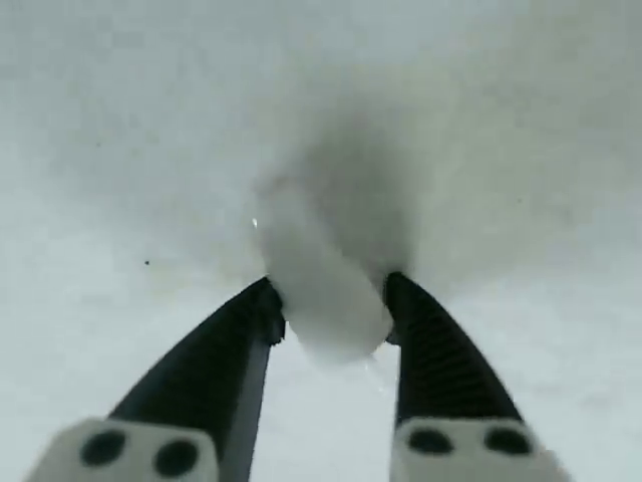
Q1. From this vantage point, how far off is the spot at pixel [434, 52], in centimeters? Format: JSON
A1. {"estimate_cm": 11.5}

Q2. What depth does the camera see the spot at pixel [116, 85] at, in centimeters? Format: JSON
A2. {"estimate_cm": 12.3}

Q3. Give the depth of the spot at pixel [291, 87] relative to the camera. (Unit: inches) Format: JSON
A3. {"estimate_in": 4.7}

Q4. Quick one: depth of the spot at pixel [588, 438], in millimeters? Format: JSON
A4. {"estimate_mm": 164}

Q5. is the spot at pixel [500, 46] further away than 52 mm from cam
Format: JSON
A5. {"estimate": true}

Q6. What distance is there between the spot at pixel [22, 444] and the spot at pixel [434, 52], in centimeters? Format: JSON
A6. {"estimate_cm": 21.4}

